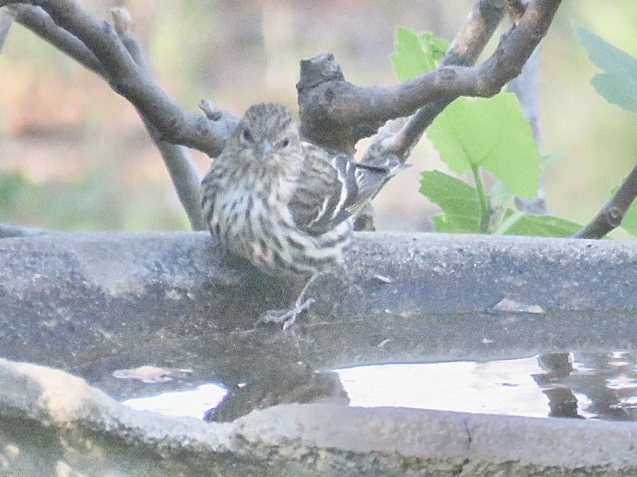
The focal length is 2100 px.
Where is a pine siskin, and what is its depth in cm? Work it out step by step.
Pixel: (285, 198)
Opposite edges: (241, 122), (326, 270)
Size in the image = sqrt((326 - 241)^2 + (270 - 122)^2) = 171 px
Physical size: about 8.8 cm
Depth = focal length * physical size / size in the image = 2100 * 8.8 / 171 = 108.1 cm
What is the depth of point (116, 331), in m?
0.823
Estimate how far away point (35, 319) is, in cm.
79.1
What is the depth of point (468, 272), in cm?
87.4
